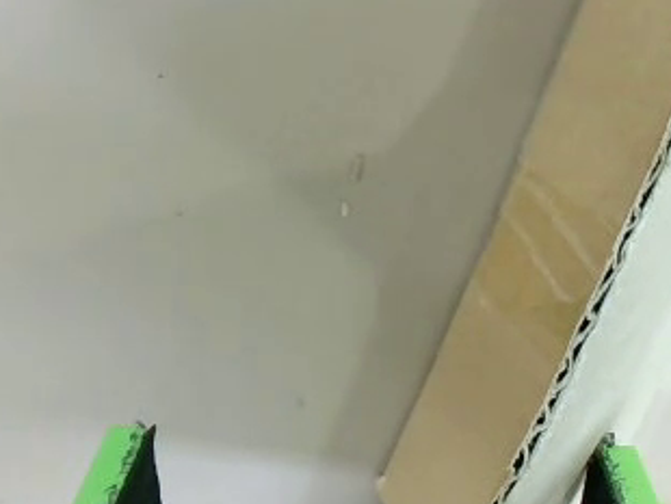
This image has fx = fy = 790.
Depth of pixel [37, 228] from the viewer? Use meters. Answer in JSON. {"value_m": 0.241}
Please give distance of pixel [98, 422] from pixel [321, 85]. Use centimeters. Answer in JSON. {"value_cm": 14.3}
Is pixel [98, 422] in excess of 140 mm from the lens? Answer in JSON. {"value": true}
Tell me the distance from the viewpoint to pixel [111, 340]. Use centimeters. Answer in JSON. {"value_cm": 26.2}
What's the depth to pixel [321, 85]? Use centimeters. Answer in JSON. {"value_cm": 25.2}
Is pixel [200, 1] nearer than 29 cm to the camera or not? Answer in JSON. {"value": true}
